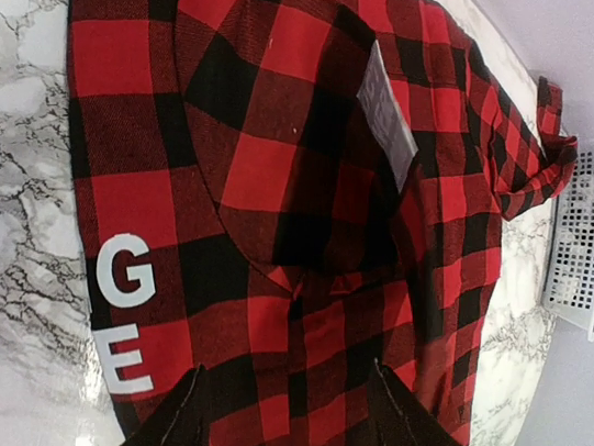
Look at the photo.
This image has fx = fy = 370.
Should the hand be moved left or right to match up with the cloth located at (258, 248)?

Left

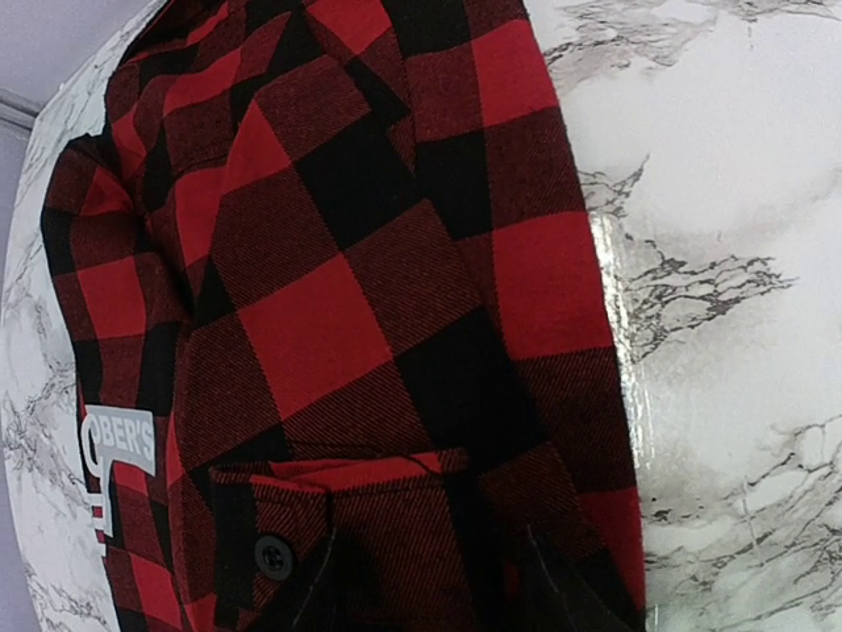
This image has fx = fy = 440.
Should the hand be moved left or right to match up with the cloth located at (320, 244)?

Left

